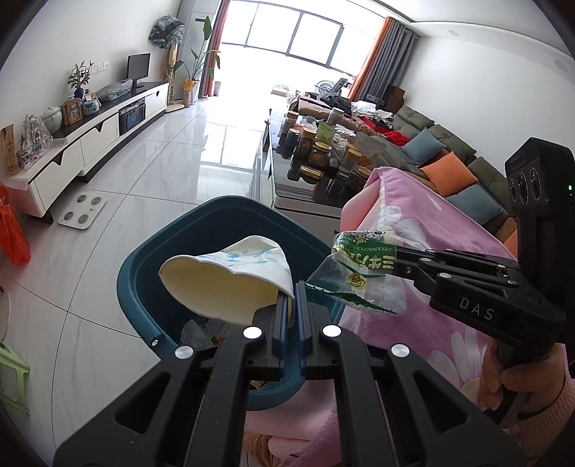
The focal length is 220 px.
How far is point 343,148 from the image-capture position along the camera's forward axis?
0.981 m

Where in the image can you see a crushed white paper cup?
(229, 276)

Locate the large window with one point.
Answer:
[287, 39]

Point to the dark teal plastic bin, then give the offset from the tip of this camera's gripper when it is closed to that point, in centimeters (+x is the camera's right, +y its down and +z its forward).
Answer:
(201, 222), offset (-9.9, -4.4, 10.3)

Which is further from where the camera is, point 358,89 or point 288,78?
point 288,78

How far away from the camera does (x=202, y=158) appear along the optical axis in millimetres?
1567

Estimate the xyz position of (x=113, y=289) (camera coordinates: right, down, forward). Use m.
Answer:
(-0.721, 0.239, 0.667)

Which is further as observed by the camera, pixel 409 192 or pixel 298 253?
pixel 409 192

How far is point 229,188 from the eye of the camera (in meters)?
1.404

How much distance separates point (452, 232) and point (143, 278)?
1.354 feet

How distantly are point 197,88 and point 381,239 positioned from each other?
11.251 feet

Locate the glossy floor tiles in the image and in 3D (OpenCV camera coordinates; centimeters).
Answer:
(215, 143), at (-66.7, -79.1, 180.5)

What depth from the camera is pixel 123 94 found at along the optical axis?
1.253 m

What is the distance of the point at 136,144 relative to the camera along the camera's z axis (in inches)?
57.63

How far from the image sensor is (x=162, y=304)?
197 mm

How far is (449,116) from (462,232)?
105.26 inches

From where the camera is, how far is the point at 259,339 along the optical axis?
75mm

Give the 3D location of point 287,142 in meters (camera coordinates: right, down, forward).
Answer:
(-0.011, -0.468, 1.100)

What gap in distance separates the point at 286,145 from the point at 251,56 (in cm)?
399.2

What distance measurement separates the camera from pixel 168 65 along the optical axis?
1.868 meters

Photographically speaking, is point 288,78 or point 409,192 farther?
point 288,78
